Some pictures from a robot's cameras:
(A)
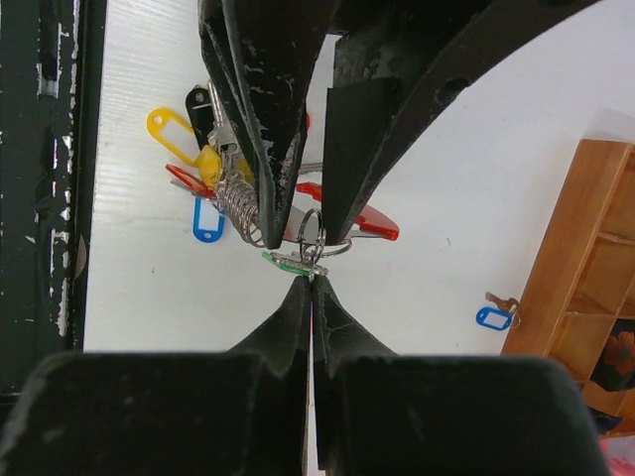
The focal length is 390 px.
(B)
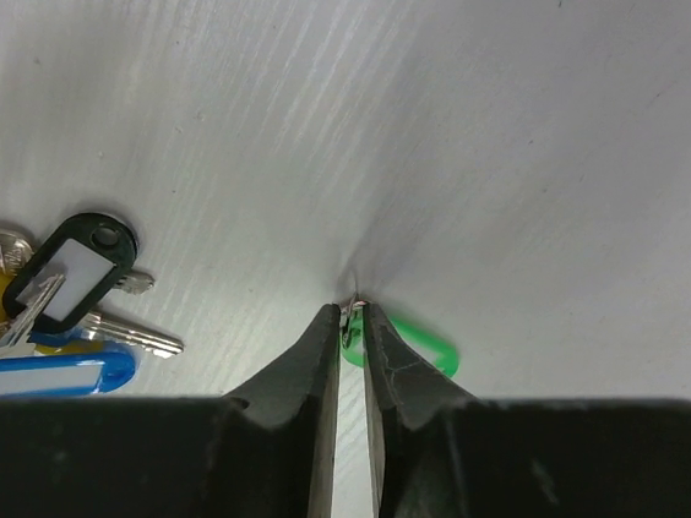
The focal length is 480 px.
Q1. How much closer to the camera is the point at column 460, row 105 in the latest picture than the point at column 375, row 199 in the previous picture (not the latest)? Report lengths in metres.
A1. 0.215 metres.

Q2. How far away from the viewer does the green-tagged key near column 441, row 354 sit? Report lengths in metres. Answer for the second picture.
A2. Approx. 0.171 metres.

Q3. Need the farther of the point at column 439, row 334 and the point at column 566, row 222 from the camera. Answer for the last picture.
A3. The point at column 439, row 334.

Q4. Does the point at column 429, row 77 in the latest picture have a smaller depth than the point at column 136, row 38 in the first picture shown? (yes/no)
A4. Yes.

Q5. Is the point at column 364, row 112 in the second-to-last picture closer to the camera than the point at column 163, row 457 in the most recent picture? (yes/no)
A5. No.

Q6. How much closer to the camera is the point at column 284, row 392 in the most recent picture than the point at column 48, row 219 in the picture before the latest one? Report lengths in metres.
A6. 0.181 metres.

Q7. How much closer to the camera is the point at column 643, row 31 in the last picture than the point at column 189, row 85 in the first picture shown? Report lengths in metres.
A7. 0.152 metres.

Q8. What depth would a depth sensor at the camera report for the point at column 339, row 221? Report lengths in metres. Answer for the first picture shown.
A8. Approx. 0.142 metres.

